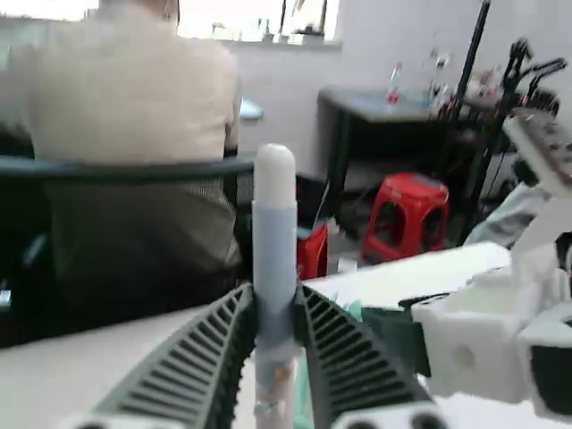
Looking at this photo, what's the depth of the pen at [273, 232]?
Answer: about 11.4 centimetres
Looking at this photo, what's the depth of the spot at [542, 21]?
Answer: about 235.6 centimetres
Looking at this photo, what's the depth of the spot at [152, 75]?
Answer: about 67.5 centimetres
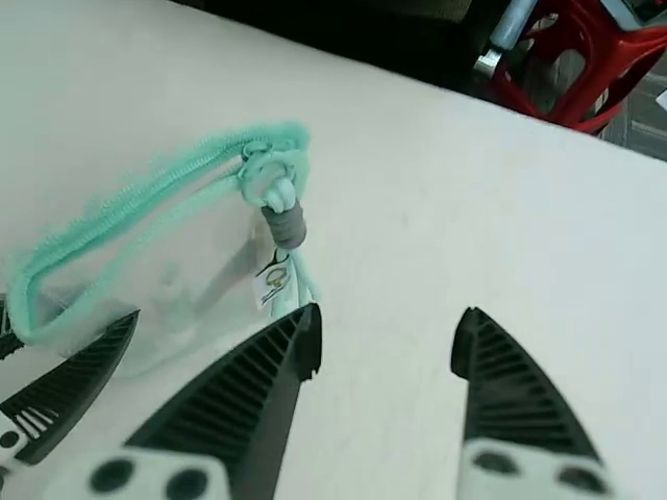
Looking at this photo, what's the depth of the pouch at [157, 261]?
Answer: about 37.3 centimetres
Looking at this photo, what's the depth of the spot at [416, 333]?
Answer: about 38.4 centimetres
Looking at this photo, what's the depth of the spot at [3, 147]?
Answer: about 39.2 centimetres
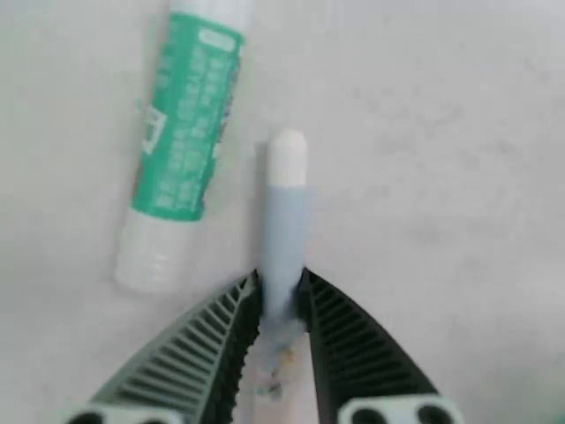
Looking at this photo, what's the depth of the pale blue pen at [284, 213]?
Answer: about 11.8 centimetres
Looking at this photo, what's the depth of the spot at [114, 378]?
Answer: about 8.6 centimetres
Looking at this photo, what's the depth of the spot at [68, 282]?
Answer: about 12.9 centimetres
